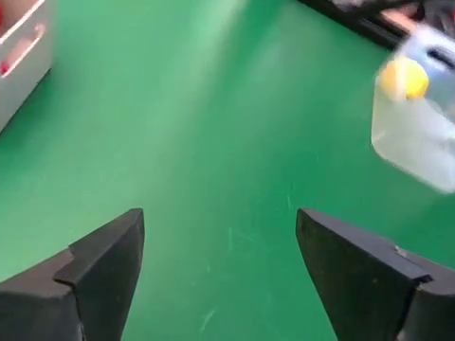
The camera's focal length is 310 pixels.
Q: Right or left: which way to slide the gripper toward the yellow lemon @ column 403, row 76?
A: I'd say right.
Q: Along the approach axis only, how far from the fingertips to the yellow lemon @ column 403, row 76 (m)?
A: Approx. 0.31 m.
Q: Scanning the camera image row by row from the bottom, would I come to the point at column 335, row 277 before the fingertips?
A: Yes.
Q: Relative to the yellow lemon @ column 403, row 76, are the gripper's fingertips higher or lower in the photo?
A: The gripper's fingertips are lower in the photo.
